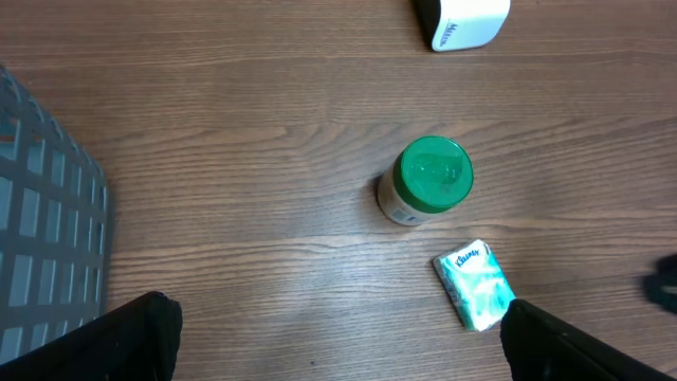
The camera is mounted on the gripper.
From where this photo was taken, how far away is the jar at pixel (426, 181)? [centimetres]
Roughly 28.6 centimetres

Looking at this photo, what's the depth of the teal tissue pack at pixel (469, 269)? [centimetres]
Roughly 32.7 centimetres

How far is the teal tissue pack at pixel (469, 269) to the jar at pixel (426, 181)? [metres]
Roughly 0.106 metres

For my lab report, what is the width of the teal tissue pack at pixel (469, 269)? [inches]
Roughly 2.1 inches

